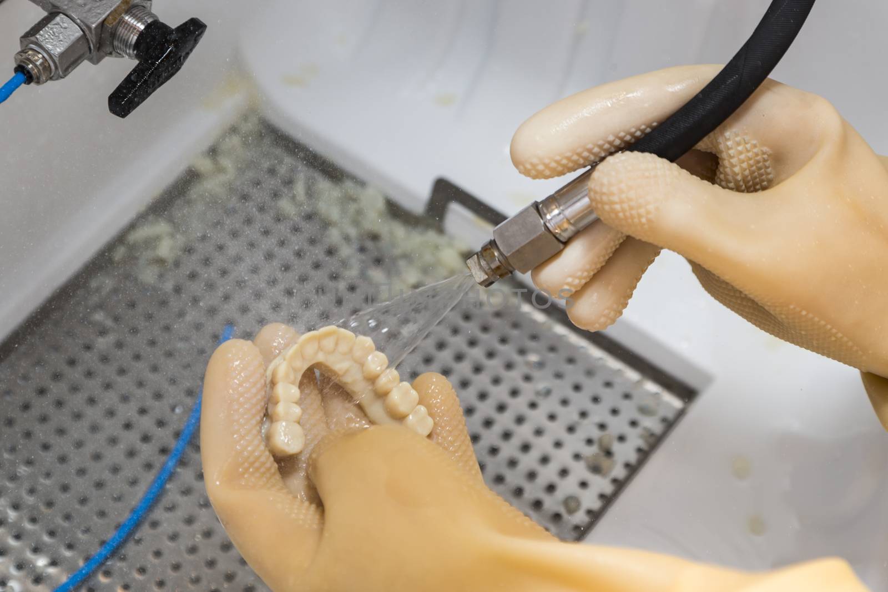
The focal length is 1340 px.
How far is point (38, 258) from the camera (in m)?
0.638
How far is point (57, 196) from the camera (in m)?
0.639
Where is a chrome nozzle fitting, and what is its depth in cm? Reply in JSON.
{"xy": [534, 233], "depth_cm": 50.6}
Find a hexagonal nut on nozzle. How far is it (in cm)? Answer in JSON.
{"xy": [526, 239], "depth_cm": 50.7}
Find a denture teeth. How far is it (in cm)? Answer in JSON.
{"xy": [350, 375], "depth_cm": 55.3}
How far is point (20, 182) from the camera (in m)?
0.623
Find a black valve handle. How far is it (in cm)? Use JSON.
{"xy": [155, 62], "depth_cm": 55.6}
